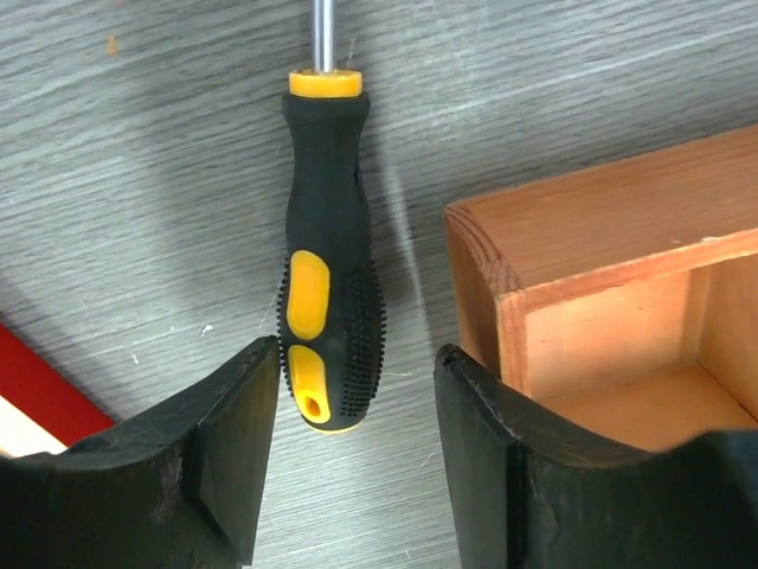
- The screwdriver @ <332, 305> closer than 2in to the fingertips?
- yes
